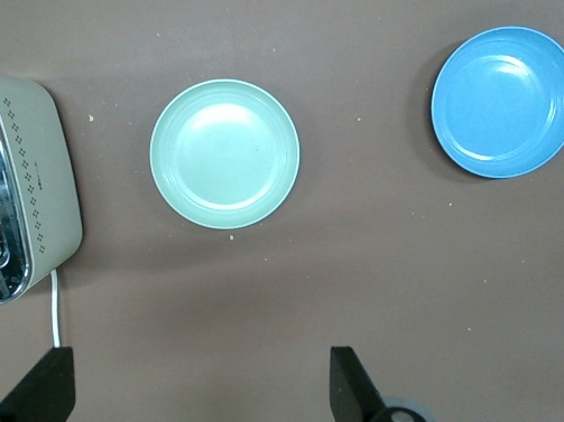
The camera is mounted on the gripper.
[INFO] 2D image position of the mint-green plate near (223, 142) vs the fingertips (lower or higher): higher
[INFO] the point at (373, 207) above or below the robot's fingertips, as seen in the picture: above
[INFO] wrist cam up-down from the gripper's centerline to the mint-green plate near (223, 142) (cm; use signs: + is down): -9.1
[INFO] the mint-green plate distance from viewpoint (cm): 59.4
